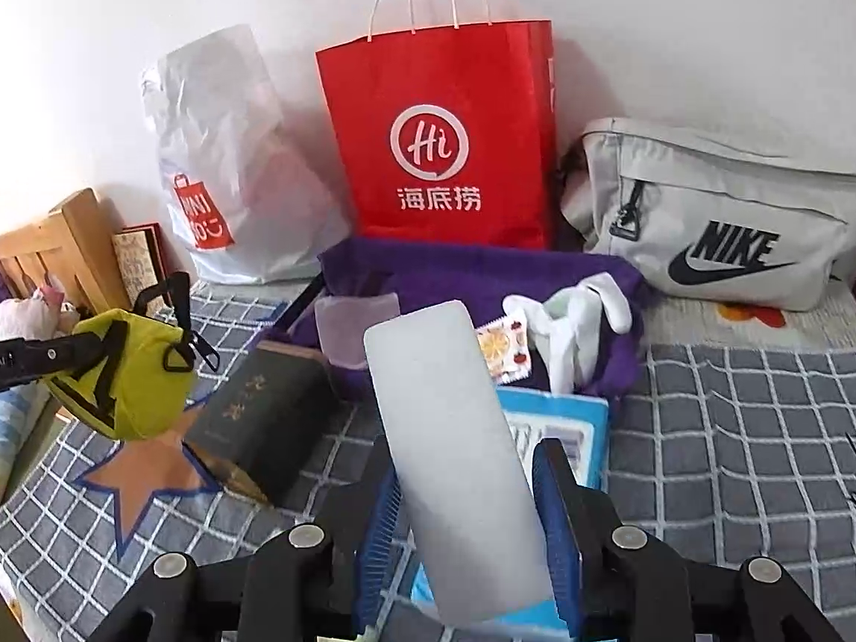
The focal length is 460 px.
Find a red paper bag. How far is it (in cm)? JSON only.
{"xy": [444, 116], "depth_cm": 42.1}
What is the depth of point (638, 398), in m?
0.37
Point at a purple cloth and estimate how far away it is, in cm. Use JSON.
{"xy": [427, 274], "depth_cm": 52.4}
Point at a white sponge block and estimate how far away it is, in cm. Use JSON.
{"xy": [468, 503], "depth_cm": 9.7}
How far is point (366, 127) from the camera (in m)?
0.45
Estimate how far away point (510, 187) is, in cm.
45.7
